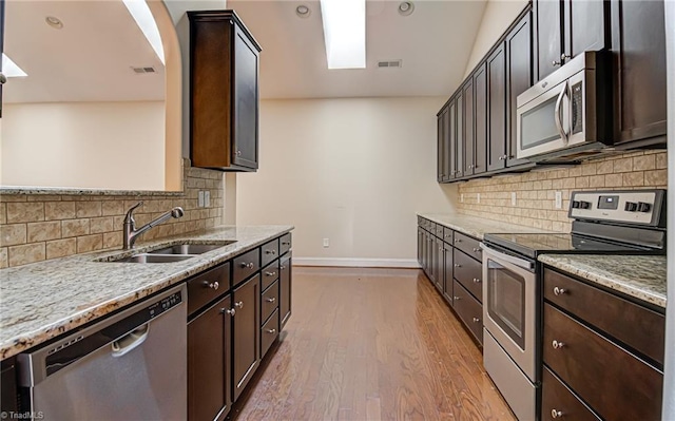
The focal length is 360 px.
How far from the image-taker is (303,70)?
5.04 metres

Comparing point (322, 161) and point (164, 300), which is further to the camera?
point (322, 161)

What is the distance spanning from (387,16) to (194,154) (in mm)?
3040

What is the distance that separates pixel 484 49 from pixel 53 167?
4.56 m

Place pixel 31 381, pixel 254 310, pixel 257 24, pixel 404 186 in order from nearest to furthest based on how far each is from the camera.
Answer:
pixel 31 381 < pixel 254 310 < pixel 257 24 < pixel 404 186

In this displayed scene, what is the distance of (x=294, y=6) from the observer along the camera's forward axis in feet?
13.3

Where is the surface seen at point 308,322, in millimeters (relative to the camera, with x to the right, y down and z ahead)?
(-267, 1030, 3295)

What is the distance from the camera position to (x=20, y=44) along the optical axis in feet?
8.64

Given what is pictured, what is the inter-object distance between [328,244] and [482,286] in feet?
11.4

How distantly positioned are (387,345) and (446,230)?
1399mm

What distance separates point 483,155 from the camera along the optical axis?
332cm

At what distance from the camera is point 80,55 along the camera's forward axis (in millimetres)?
3158

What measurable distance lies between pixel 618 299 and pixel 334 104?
5020 mm

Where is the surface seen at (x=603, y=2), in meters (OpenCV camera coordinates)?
(1.18, -0.92, 1.58)

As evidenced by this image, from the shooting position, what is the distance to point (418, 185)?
5625 millimetres

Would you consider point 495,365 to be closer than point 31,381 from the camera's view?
No

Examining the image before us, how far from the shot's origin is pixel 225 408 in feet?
5.54

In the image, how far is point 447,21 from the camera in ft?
14.4

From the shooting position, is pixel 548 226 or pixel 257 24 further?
pixel 257 24

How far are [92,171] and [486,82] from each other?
355 cm

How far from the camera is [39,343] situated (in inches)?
28.3

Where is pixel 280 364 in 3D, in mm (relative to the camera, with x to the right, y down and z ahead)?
(-397, 1063, 2469)

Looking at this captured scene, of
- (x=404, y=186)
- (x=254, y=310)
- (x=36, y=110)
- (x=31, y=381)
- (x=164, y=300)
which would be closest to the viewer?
(x=31, y=381)
